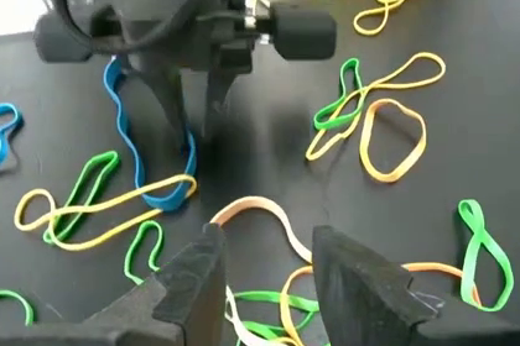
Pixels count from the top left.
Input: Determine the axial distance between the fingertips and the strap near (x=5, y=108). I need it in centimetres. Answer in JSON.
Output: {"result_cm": 24.6}
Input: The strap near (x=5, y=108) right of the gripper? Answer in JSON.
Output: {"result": false}
